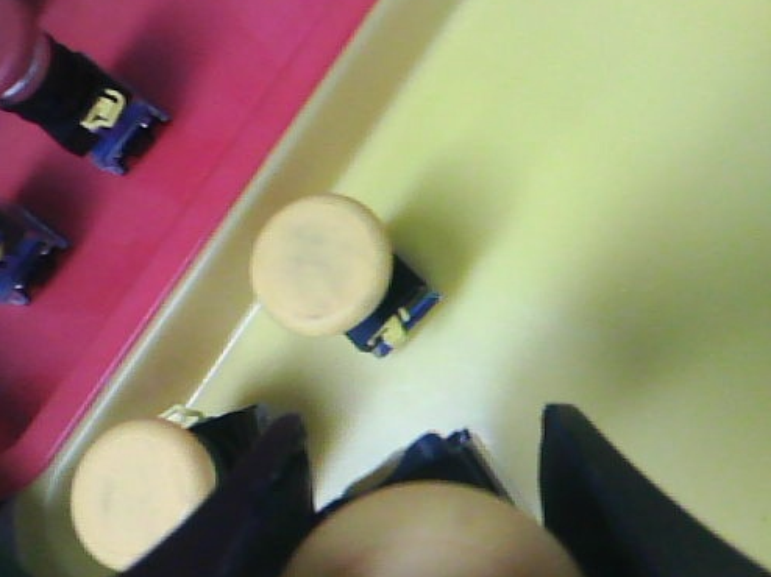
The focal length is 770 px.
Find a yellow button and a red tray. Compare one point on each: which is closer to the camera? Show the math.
Yellow button: pixel (320, 267), depth ~ 20.0 cm
Red tray: pixel (220, 10), depth ~ 30.8 cm
Depths: 20.0 < 30.8
Closer: yellow button
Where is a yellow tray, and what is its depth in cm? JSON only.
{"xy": [629, 123], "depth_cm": 26.6}
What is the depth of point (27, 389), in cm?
29.4
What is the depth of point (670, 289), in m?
0.253
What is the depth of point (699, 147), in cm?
25.9
